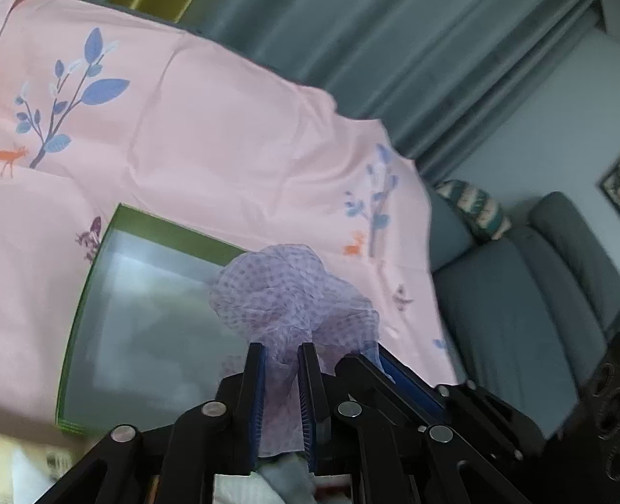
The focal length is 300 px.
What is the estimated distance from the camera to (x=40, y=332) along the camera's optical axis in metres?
0.169

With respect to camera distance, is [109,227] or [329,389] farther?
[109,227]

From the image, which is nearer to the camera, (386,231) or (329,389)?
(329,389)

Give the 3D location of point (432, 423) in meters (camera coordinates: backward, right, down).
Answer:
(-0.103, 0.053, 0.070)

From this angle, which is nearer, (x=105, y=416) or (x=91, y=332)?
(x=105, y=416)

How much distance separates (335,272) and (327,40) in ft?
2.298

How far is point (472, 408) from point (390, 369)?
0.168 feet

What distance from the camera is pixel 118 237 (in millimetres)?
258

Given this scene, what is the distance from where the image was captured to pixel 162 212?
14.47 inches

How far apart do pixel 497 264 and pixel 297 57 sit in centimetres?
89.0

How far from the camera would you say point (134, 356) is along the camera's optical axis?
8.65 inches

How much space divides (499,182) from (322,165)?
1.137 metres

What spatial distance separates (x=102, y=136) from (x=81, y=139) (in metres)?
0.032

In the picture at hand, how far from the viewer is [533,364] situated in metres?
0.666

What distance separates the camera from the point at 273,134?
0.459m

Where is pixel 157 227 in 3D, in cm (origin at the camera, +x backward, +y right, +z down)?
(-26.3, -14.7, -2.6)

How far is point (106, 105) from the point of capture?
0.296 meters

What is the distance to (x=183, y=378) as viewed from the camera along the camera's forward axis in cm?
24.1

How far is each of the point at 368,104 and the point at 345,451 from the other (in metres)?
1.074

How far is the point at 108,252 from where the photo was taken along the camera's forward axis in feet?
0.791

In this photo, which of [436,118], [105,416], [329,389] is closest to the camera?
[329,389]

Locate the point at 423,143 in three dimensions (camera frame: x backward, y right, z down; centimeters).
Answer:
(-120.7, 50.8, -48.5)

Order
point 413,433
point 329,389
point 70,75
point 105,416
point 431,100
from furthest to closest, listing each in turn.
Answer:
point 431,100
point 70,75
point 105,416
point 329,389
point 413,433
